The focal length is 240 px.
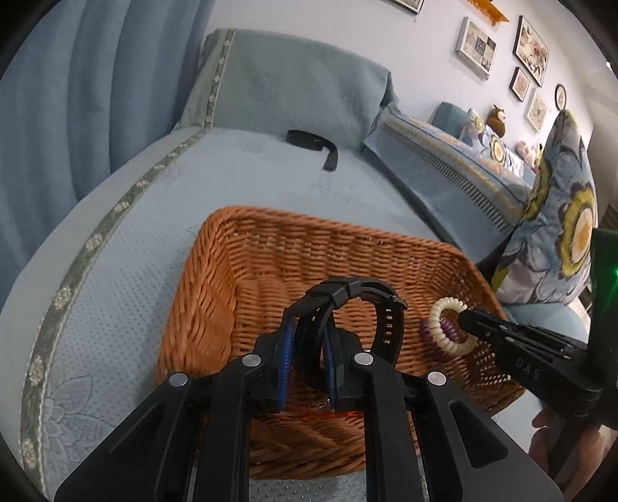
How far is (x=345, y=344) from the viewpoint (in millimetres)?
87

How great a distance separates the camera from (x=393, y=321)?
5.04 inches

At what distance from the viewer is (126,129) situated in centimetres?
41.8

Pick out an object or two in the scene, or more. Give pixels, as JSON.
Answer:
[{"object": "black wristwatch", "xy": [355, 305]}]

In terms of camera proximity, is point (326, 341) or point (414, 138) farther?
point (414, 138)

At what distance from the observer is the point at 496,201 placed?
37.4cm

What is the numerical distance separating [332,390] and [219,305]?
0.11 metres

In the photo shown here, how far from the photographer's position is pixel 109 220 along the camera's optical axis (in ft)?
0.76

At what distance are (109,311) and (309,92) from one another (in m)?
0.94

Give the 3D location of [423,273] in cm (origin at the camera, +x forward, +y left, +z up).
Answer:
(25.6, -13.5, -2.1)

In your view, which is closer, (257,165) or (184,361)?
(184,361)

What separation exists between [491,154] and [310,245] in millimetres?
1240

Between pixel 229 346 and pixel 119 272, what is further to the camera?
pixel 119 272

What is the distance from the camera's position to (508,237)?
333 mm

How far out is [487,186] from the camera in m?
0.40

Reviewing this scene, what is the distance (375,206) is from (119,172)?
21.67 inches

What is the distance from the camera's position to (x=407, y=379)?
0.224 ft

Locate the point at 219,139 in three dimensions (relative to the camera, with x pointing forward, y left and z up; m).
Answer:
(0.611, 0.263, 0.342)
